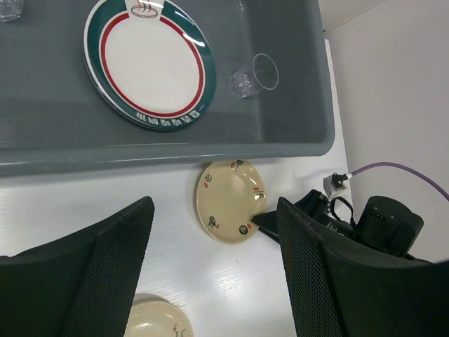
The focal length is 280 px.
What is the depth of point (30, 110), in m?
0.32
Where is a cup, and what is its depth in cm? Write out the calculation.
Position in the image: (257, 76)
Endpoints: (230, 81), (277, 68)
Size in pixels = √((277 - 230)² + (81 - 68)²) = 49 px
Physical size ≈ 8.9 cm
Distance = focal length · physical size / size in pixels = 280 · 8.9 / 49 = 50.9 cm
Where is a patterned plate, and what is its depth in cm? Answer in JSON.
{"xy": [149, 57], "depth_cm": 40.2}
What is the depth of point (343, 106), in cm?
77.2
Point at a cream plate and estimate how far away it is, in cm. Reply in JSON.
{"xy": [229, 189], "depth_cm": 48.7}
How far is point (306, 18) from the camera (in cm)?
46.1
